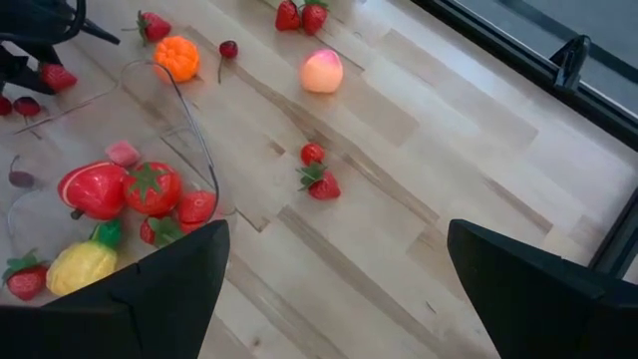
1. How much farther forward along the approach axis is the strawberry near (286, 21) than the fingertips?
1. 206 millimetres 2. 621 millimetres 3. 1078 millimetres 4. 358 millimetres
4.
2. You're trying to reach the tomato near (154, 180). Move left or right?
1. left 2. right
1.
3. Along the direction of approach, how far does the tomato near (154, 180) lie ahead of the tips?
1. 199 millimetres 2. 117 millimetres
1.
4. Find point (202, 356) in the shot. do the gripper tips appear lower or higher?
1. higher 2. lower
1.
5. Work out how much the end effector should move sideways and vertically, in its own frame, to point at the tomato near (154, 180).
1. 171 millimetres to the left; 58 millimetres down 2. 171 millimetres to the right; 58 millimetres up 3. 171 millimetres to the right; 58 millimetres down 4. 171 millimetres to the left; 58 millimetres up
1.
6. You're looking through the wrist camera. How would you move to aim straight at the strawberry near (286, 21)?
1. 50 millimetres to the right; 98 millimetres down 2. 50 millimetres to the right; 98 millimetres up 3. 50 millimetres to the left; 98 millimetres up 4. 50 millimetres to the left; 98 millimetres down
3.
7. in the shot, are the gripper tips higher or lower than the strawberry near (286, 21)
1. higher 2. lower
2.
